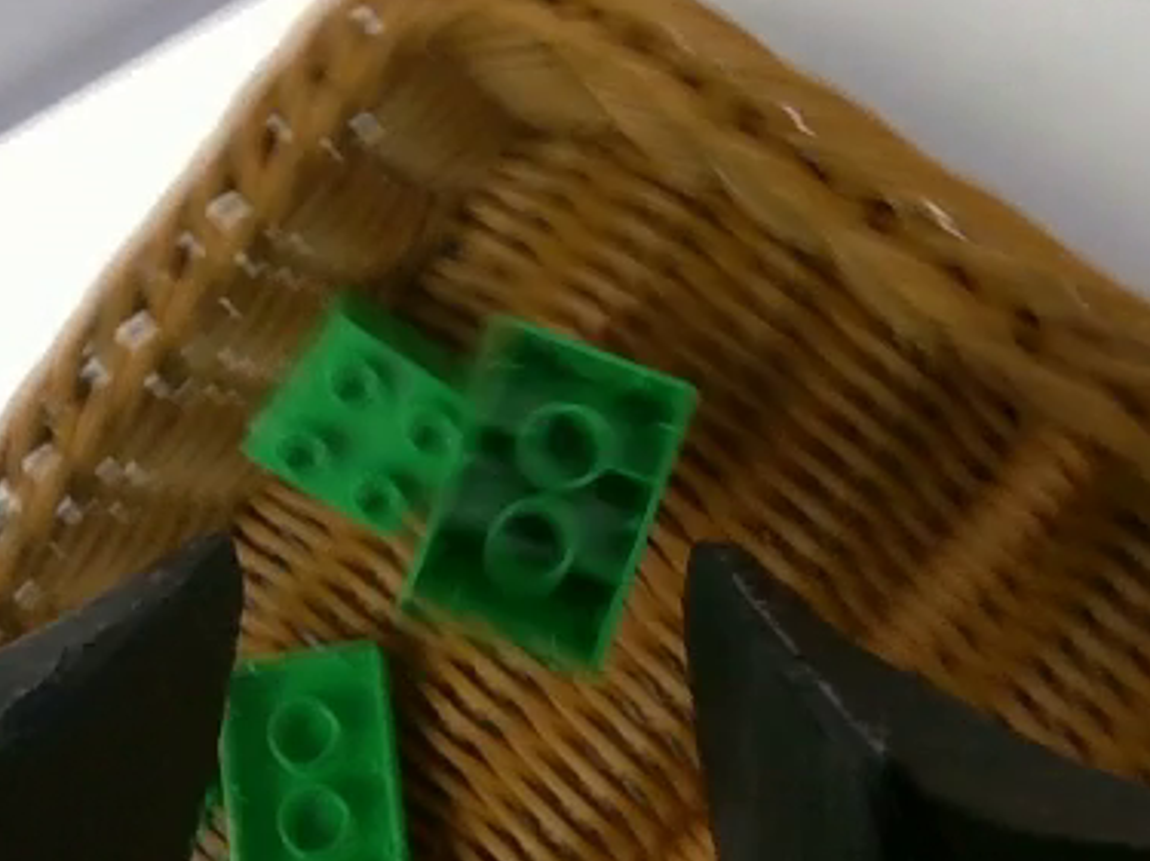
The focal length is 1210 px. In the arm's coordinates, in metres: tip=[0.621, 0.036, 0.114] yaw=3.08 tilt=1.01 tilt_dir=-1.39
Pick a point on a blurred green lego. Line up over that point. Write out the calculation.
Blurred green lego: pixel (553, 494)
Going straight down, the gripper lands at: (571, 559)
Offset right in the picture ~ -0.003 m
Offset up in the picture ~ 0.010 m
Picture right, in the arm's axes = (cos(yaw), sin(yaw)) = (cos(3.08), sin(3.08)) = (-0.998, 0.062)
Picture up, in the arm's axes = (-sin(yaw), cos(yaw)) = (-0.062, -0.998)
Move = offset right * picture right + offset up * picture up = -0.003 * (-0.998, 0.062) + 0.010 * (-0.062, -0.998) = (0.002, -0.010) m
Goal = tip + move = (0.621, 0.036) + (0.002, -0.010) = (0.623, 0.026) m
Distance to move = sqrt(0.002**2 + (-0.010)**2) = 0.010 m
Lined up already (within 0.02 m)? 0.010 < 0.02, so yes
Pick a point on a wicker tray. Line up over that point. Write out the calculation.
Wicker tray: pixel (111, 430)
Going straight down, the gripper lands at: (571, 559)
Offset right in the picture ~ -0.073 m
Offset up in the picture ~ 0.022 m
Picture right, in the arm's axes = (cos(yaw), sin(yaw)) = (cos(3.08), sin(3.08)) = (-0.998, 0.062)
Picture up, in the arm's axes = (-sin(yaw), cos(yaw)) = (-0.062, -0.998)
Move = offset right * picture right + offset up * picture up = -0.073 * (-0.998, 0.062) + 0.022 * (-0.062, -0.998) = (0.071, -0.026) m
Goal = tip + move = (0.621, 0.036) + (0.071, -0.026) = (0.692, 0.010) m
Distance to move = sqrt(0.071**2 + (-0.026)**2) = 0.076 m
Lined up already (within 0.02 m)? 0.076 >= 0.02, so no
